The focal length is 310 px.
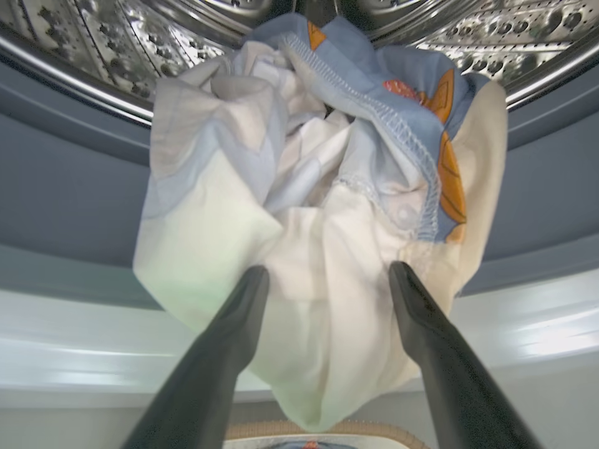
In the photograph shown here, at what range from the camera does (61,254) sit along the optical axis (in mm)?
113

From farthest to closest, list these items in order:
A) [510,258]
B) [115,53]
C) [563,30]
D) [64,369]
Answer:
[115,53] > [563,30] > [64,369] > [510,258]

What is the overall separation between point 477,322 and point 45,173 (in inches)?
7.95

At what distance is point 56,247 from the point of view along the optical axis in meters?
0.11

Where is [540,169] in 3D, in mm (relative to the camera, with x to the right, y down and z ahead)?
(97, -22, 112)

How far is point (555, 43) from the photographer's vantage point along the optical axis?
0.21 meters

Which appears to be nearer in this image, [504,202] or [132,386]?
[504,202]

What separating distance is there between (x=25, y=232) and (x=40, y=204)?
0.01 meters

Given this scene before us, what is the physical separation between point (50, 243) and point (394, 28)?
0.39 meters

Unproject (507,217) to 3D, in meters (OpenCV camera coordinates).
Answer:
(0.084, -0.003, 0.115)

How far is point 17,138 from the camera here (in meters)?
0.13

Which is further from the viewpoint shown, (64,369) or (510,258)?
(64,369)

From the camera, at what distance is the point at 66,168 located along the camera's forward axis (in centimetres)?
13.3

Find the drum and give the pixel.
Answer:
[113,43]

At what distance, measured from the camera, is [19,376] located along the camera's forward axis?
5.67 inches

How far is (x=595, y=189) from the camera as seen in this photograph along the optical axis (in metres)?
0.09

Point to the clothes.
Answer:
[319, 249]

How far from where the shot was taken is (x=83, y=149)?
0.14 meters

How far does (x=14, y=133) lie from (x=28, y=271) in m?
0.06
